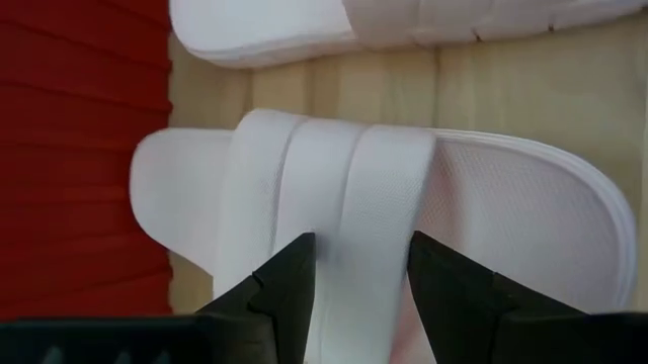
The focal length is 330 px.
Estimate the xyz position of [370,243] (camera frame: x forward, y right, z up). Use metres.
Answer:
(0.104, 0.014, -0.018)

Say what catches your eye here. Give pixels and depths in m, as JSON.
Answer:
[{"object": "pink slide", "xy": [334, 192], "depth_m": 0.109}]

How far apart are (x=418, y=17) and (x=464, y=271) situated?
0.298ft

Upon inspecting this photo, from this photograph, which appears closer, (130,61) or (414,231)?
(414,231)

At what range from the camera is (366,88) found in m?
0.161

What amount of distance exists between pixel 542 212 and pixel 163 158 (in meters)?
0.187

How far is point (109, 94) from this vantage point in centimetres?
20.5

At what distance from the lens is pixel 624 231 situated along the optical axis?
97 millimetres

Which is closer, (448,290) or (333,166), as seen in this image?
(448,290)

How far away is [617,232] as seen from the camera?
9.8 centimetres

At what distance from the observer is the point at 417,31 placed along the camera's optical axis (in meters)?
0.128

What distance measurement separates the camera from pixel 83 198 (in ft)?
0.634

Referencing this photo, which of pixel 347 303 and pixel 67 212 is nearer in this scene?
pixel 347 303

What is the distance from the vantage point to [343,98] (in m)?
0.168

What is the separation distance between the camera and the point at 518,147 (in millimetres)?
108

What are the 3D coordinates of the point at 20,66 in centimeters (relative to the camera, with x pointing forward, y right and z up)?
(16.7, -15.8, 6.2)

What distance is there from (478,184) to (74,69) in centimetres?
22.4
